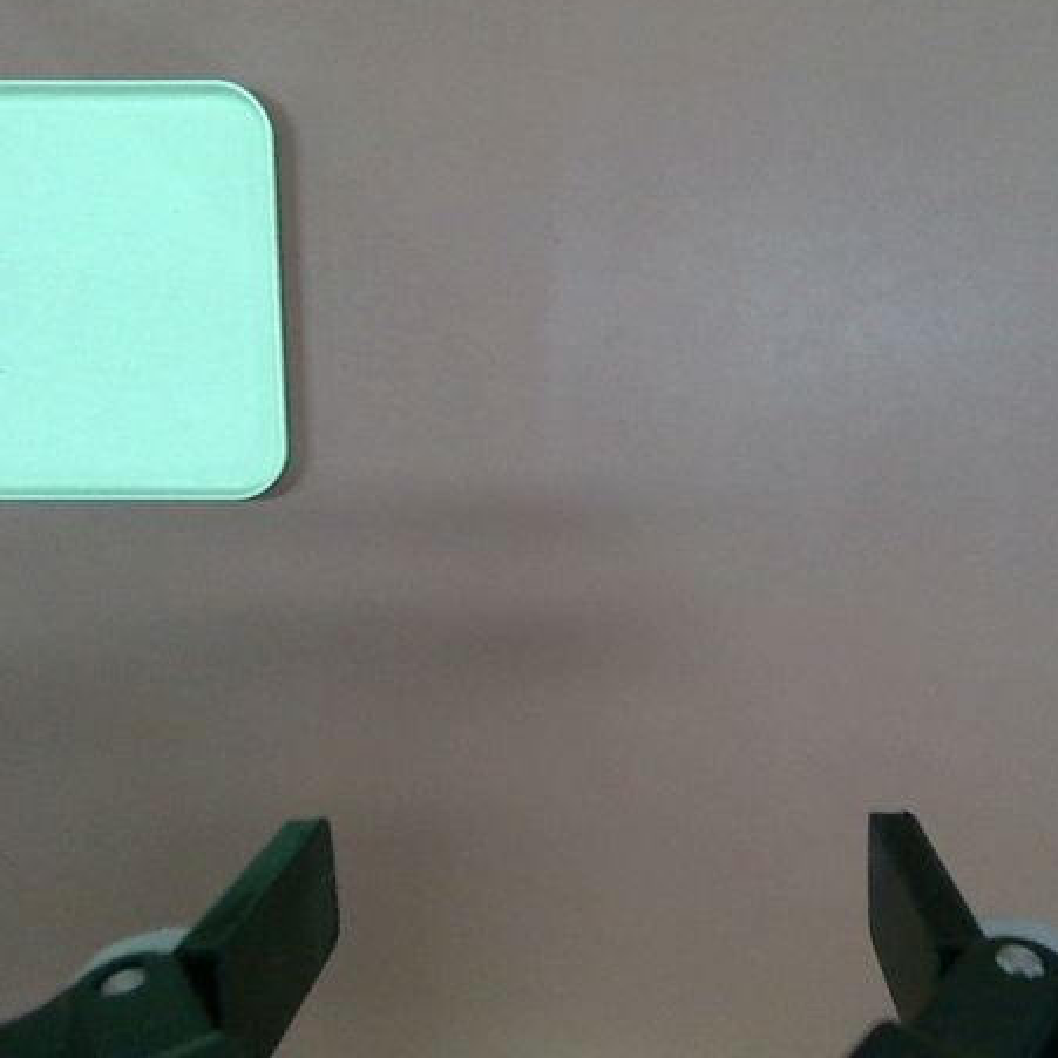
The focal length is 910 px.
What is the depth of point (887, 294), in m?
0.582
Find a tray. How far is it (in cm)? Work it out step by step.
Location: (97, 273)
Opposite edges: (96, 83), (96, 498)
Apparent size = 498 − 83 = 415 px
Physical size ≈ 26.7 cm
Distance from the camera = focal length × physical size ÷ apparent size = 910 × 26.7 ÷ 415 = 58.5 cm
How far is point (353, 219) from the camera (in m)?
0.582
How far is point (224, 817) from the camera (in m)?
0.630
